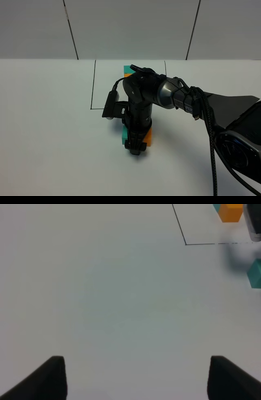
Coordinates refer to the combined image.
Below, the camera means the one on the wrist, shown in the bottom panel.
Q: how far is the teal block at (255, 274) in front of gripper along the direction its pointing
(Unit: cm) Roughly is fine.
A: About 32cm along the axis.
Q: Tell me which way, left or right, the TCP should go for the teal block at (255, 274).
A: My answer: right.
